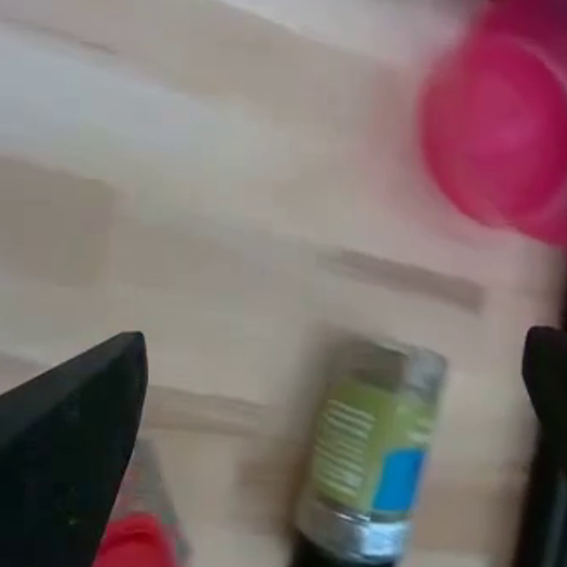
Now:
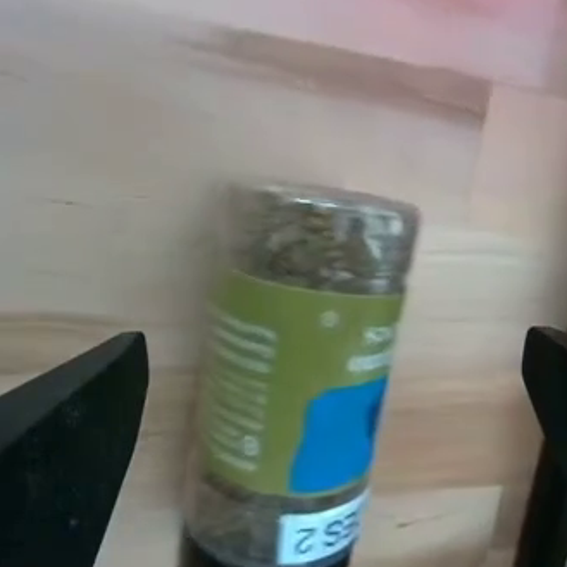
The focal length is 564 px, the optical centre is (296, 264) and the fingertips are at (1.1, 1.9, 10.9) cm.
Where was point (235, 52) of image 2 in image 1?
[347, 262]
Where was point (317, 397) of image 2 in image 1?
[391, 453]
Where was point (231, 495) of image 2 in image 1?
[338, 510]
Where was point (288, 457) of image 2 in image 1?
[373, 488]
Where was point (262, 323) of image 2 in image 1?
[364, 409]
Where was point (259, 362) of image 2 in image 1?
[361, 431]
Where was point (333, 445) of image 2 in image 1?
[396, 484]
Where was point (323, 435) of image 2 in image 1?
[392, 476]
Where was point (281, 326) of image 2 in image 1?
[375, 412]
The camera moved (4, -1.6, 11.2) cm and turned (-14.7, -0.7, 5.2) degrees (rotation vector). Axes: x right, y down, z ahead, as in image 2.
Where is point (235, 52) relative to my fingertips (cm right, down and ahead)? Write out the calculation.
Match in image 1: (347, 262)
Lens distortion: small
With the camera's turn undone = (347, 262) rotated by (14.7, 0.7, -5.2) degrees = (349, 109)
Parallax in x = 349 - 235 = 114 px
Pixels from centre = 349 - 296 = 53 px
Depth = (focal length * move right - pixels from centre * move ahead) / parallax = (564 * 4 - 53 * 11.2) / 114 = (2256 - 593.6) / 114 = 1662.4 / 114 = 14.6 cm
Right of the camera = (x - centre x) * depth / focal length = (235 - 296) * 14.6 / 564 = -1.6 cm
Down from the camera = (y - centre y) * depth / focal length = (52 - 264) * 14.6 / 564 = -5.5 cm
Offset = (right, down, depth) - fingertips = (-1.6, -5.5, 14.6) - (1.1, 1.9, 10.9) = (-2.7, -7.4, 3.7) cm
If I closed now, would that point be between the fingertips? no
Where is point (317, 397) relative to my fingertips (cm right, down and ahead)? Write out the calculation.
Match in image 1: (391, 453)
Lens distortion: small
With the camera's turn undone = (391, 453) rotated by (14.7, 0.7, -5.2) degrees = (403, 293)
Parallax in y = 293 - 397 = -104 px
Pixels from centre = 293 - 264 = 29 px
Depth = (focal length * move down - pixels from centre * move ahead) / parallax = (564 * (-1.6) - 29 * 11.2) / (-104) = (-902.4 - 324.8) / (-104) = -1227.2 / (-104) = 11.8 cm
Right of the camera = (x - centre x) * depth / focal length = (317 - 296) * 11.8 / 564 = 0.4 cm
Down from the camera = (y - centre y) * depth / focal length = (397 - 264) * 11.8 / 564 = 2.8 cm
Offset = (right, down, depth) - fingertips = (0.4, 2.8, 11.8) - (1.1, 1.9, 10.9) = (-0.7, 0.9, 0.9) cm
If I closed now, would that point be between the fingertips? maybe
